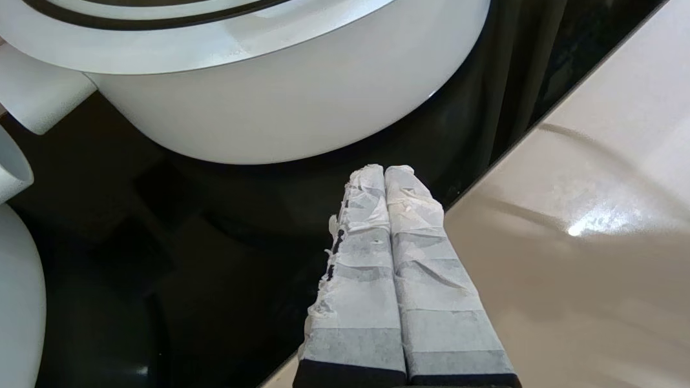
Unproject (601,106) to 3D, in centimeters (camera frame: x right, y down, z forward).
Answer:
(16.5, -5.7, 26.9)

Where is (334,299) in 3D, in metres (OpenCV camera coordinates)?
(-0.002, 0.022, 0.085)

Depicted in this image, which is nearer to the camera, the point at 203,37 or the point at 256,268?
the point at 203,37

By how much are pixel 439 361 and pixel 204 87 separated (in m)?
0.188

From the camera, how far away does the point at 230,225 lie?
279mm

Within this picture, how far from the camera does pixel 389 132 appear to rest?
290mm

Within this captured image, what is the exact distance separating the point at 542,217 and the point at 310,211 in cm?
14.1

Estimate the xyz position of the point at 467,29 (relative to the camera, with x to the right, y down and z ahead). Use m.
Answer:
(0.078, -0.104, 0.268)

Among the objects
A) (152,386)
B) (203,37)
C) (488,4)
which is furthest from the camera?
(488,4)

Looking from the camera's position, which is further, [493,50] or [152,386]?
[493,50]

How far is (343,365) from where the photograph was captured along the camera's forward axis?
0.239 ft

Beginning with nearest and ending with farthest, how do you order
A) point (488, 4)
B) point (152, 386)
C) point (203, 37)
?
point (203, 37) → point (152, 386) → point (488, 4)

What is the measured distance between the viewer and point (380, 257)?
95 millimetres

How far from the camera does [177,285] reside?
0.871 feet

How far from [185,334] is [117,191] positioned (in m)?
0.127

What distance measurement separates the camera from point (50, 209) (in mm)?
313

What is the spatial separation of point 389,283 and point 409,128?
213 millimetres

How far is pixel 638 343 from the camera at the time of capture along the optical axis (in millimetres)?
205

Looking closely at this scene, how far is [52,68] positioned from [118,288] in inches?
5.51

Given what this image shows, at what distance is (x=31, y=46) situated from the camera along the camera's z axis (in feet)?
0.729

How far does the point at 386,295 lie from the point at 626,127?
0.815ft

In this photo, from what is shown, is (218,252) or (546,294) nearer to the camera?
(546,294)

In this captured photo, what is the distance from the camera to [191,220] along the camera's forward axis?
286mm
